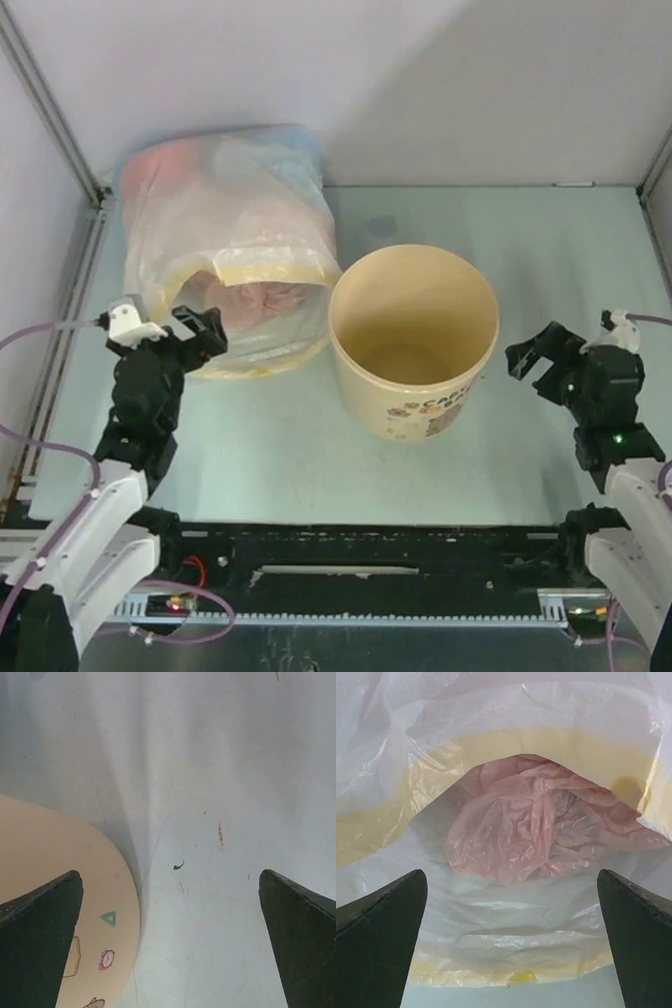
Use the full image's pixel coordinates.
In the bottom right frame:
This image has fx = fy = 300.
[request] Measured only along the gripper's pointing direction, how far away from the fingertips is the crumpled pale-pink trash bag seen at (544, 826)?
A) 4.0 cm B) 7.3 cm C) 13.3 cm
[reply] C)
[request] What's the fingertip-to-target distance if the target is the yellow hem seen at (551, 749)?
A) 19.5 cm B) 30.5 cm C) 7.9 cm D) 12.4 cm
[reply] C)
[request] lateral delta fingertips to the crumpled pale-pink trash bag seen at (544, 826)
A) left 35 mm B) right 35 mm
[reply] B)
